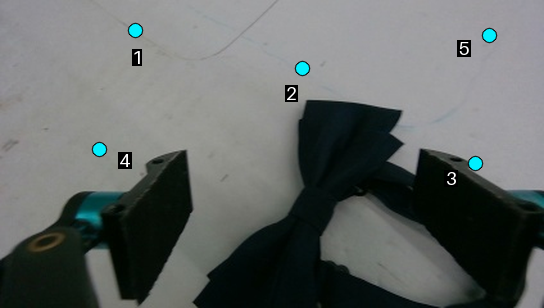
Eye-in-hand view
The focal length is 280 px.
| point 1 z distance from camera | 18.8 cm |
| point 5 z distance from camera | 16.7 cm |
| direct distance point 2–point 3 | 10.6 cm |
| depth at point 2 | 16.8 cm |
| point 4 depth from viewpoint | 15.8 cm |
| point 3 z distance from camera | 14.1 cm |
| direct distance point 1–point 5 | 22.5 cm |
